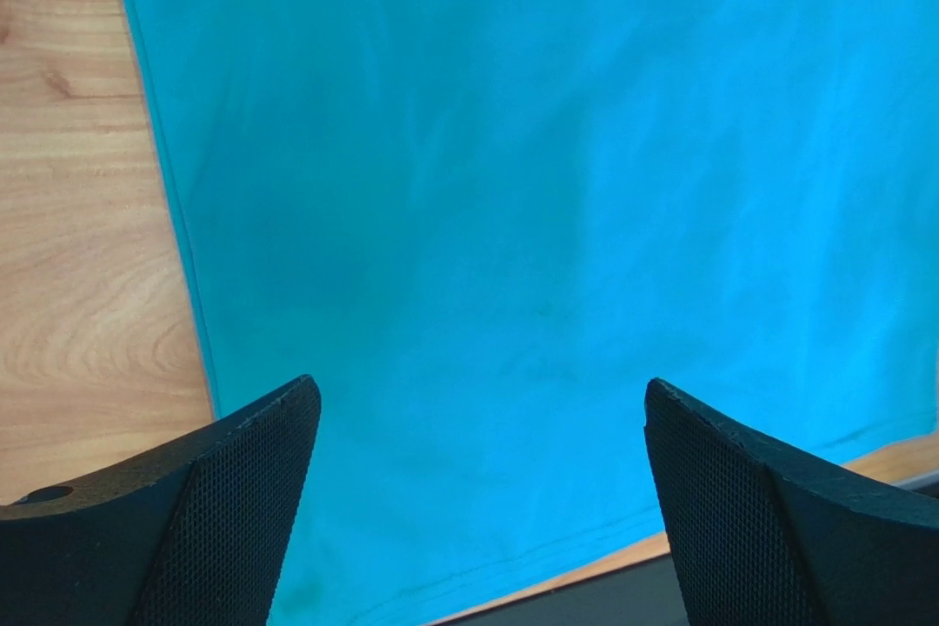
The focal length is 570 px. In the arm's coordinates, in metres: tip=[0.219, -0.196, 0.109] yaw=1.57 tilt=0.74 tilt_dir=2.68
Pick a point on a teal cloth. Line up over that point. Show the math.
Teal cloth: pixel (531, 203)
Spot straight below the gripper: (394, 312)
Offset right in the picture ≈ 0.061 m
Offset up in the picture ≈ 0.046 m
Picture right, in the arm's axes = (cos(yaw), sin(yaw)) = (cos(1.57), sin(1.57)) = (0.001, 1.000)
Picture up, in the arm's axes = (-sin(yaw), cos(yaw)) = (-1.000, 0.001)
Move = offset right · picture right + offset up · picture up = 0.061 · (0.001, 1.000) + 0.046 · (-1.000, 0.001) = (-0.046, 0.061) m
Goal = tip + move = (0.219, -0.196) + (-0.046, 0.061) = (0.173, -0.135) m
Distance to move = √((-0.046)² + 0.061²) = 0.076 m
Lined up before the move (within 0.02 m)? 0.076 ≥ 0.02, so no
